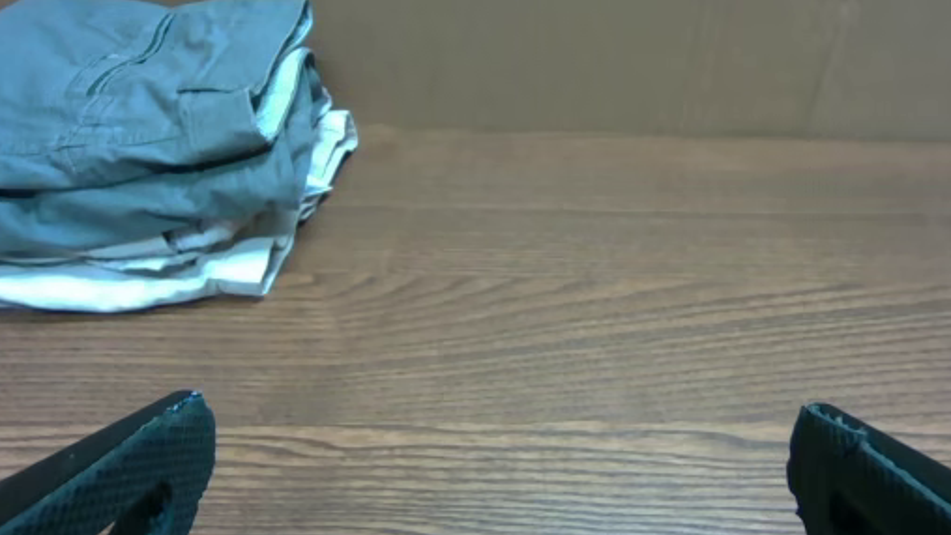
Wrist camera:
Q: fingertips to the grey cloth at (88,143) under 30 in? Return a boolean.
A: True
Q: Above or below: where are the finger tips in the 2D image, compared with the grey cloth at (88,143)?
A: Below
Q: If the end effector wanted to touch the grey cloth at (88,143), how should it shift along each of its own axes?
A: 9.0 in left / 1.5 in down / 9.5 in forward
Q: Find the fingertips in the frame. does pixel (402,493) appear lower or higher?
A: Lower
